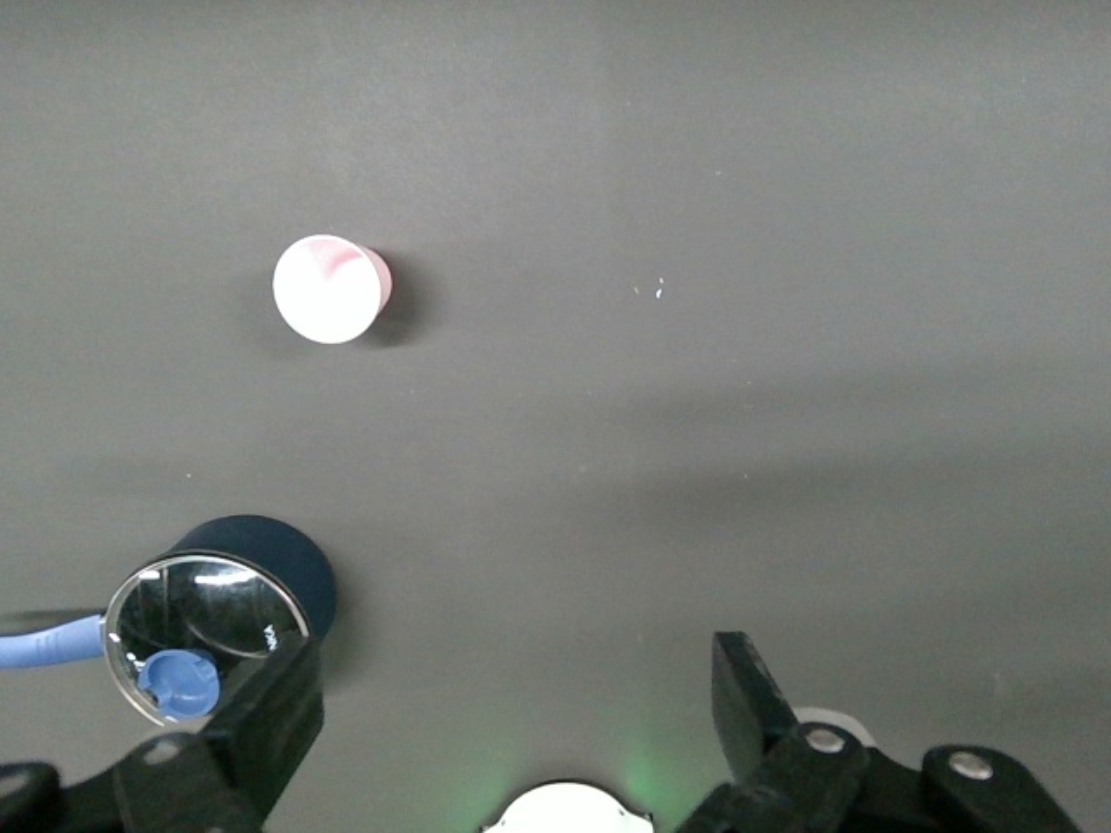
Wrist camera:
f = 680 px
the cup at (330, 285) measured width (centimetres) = 8
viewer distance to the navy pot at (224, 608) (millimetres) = 568
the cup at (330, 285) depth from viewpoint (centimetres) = 50
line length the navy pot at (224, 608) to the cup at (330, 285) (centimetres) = 29
